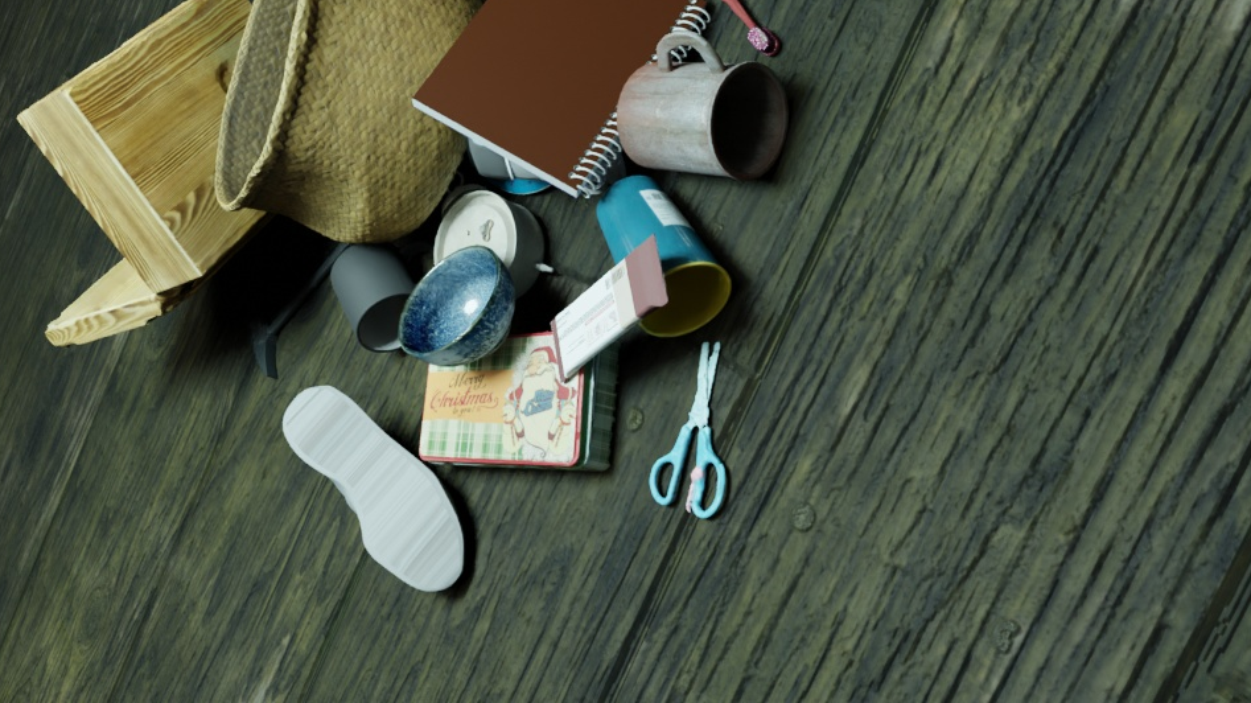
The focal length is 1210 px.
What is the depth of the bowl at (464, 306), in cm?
104.9
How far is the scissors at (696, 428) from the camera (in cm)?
93.4
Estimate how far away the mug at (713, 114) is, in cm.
94.7
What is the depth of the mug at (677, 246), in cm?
96.6
